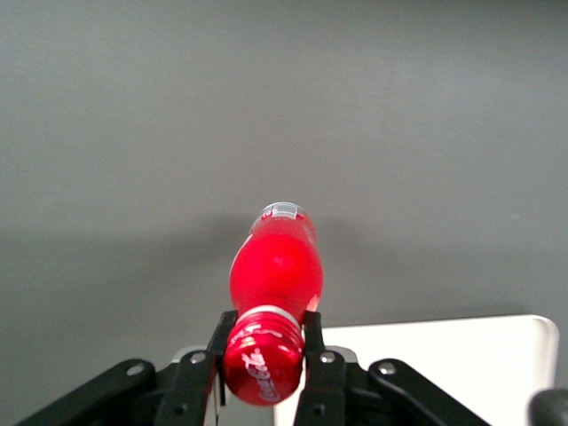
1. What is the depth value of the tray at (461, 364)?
45.7cm
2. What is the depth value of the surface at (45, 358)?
40.1cm
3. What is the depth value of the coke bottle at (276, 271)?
16.4cm
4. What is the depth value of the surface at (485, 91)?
40.7cm
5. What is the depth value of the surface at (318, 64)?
38.2cm
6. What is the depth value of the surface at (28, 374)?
40.1cm
